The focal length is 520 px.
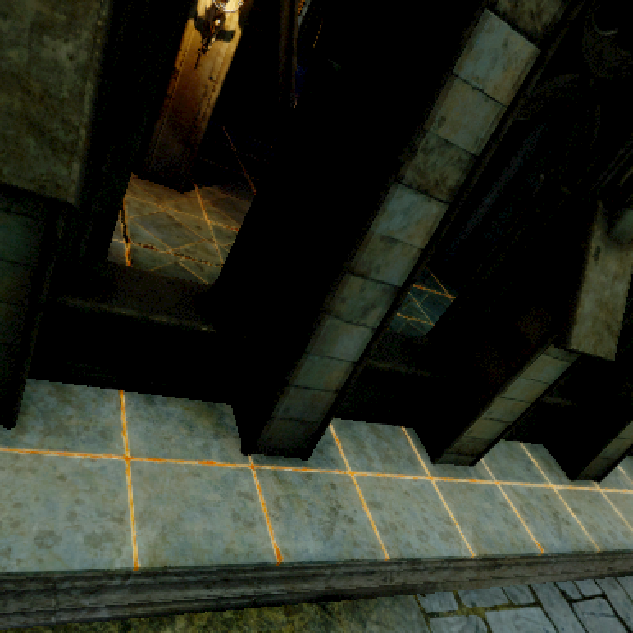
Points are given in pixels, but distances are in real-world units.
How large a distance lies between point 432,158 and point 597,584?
5.59m

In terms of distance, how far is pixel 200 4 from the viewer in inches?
236

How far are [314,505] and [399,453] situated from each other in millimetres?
1603

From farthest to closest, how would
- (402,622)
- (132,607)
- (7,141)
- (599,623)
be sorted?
(599,623) > (402,622) > (132,607) > (7,141)

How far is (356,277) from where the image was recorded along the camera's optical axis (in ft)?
13.4

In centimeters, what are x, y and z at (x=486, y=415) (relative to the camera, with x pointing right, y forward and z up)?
(182, 571, -111)

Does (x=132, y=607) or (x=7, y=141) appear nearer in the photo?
(x=7, y=141)

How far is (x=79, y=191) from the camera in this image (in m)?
2.71

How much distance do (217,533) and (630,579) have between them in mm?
5792

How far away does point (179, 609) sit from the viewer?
350 centimetres

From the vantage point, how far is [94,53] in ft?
9.00

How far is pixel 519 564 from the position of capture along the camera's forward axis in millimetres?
5533

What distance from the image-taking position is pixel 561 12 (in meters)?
3.59

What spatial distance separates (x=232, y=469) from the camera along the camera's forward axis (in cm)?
444

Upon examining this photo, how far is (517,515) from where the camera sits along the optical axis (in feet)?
19.7

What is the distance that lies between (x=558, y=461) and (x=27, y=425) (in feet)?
22.6

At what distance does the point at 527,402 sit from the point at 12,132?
208 inches

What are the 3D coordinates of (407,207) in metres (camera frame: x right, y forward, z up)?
(0.64, 3.92, 0.75)

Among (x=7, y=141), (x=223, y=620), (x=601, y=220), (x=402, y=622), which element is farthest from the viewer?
(x=601, y=220)

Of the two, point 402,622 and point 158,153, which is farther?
point 158,153

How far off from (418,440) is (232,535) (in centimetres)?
303

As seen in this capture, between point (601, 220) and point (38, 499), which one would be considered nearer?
point (38, 499)

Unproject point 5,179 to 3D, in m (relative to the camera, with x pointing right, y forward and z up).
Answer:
(-1.49, 2.53, 0.64)
